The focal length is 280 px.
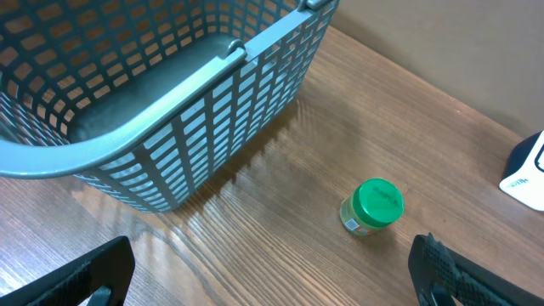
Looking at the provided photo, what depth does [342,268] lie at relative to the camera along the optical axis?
41.2 cm

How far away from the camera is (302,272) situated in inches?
15.85

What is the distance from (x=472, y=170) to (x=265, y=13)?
48.8 cm

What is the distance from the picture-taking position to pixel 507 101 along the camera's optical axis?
569mm

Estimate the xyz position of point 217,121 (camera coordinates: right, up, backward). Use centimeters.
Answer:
(-5.8, 3.3, -28.9)

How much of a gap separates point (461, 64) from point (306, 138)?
378 millimetres

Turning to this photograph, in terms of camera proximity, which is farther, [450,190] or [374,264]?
[450,190]

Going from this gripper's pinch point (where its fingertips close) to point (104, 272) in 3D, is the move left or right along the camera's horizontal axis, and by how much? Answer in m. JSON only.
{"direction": "left", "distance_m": 0.048}

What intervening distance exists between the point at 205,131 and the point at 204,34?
0.38 meters

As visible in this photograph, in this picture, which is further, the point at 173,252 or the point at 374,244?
the point at 374,244

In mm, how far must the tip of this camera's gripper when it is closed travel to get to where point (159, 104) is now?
129

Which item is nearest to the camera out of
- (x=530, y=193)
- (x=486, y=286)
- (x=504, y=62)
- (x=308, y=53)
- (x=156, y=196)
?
(x=486, y=286)

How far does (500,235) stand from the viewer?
0.47 metres

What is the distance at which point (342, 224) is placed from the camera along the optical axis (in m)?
0.45

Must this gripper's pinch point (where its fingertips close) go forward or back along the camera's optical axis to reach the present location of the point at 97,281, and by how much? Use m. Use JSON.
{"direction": "back", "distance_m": 0.018}

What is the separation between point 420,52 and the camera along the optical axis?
2.011ft

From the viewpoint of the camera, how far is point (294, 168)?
484 millimetres

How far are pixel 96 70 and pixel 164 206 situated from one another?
0.26m

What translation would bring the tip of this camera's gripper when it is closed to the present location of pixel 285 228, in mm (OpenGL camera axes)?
(20, -83, -336)

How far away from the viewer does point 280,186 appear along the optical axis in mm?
464

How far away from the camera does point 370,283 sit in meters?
0.41

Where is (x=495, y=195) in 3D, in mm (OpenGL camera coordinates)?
(414, -77, -508)

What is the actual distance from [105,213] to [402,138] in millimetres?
538

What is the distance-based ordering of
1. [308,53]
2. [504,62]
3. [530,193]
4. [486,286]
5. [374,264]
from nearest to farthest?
[486,286] → [308,53] → [374,264] → [530,193] → [504,62]

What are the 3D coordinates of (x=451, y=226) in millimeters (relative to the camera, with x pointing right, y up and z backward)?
(306, -125, -467)

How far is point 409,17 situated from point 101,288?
27.05 inches

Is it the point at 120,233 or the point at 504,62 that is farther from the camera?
the point at 504,62
